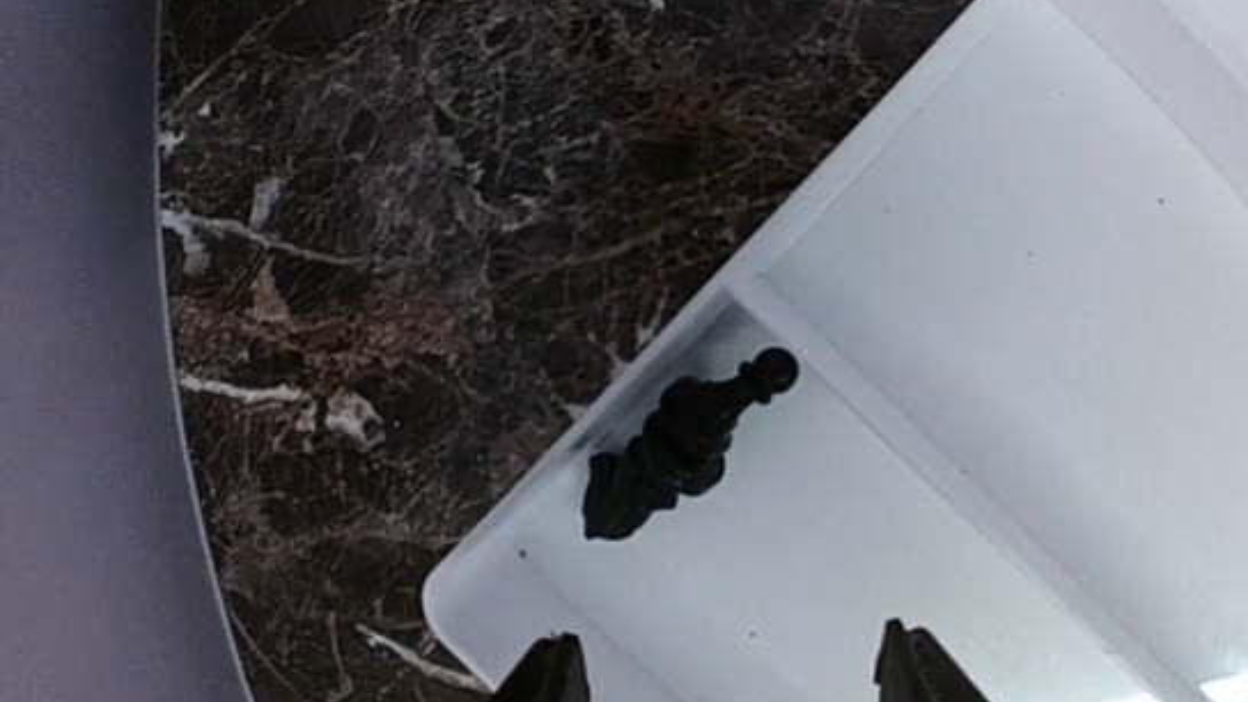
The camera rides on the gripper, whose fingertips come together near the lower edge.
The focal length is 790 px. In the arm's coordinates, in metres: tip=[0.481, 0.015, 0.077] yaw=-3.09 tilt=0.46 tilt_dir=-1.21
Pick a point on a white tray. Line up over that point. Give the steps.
White tray: pixel (1194, 276)
Where the gripper would land: (774, 533)
Offset right in the picture ~ 0.084 m
Offset up in the picture ~ 0.049 m
Picture right, in the arm's axes = (cos(yaw), sin(yaw)) = (cos(-3.09), sin(-3.09)) = (-0.999, -0.052)
Picture up, in the arm's axes = (-sin(yaw), cos(yaw)) = (0.052, -0.999)
Move = offset right * picture right + offset up * picture up = 0.084 * (-0.999, -0.052) + 0.049 * (0.052, -0.999) = (-0.081, -0.053) m
Goal = tip + move = (0.481, 0.015) + (-0.081, -0.053) = (0.400, -0.038) m
Length of the move = sqrt((-0.081)**2 + (-0.053)**2) = 0.097 m
Lined up before moving (within 0.02 m)? 0.097 >= 0.02, so no
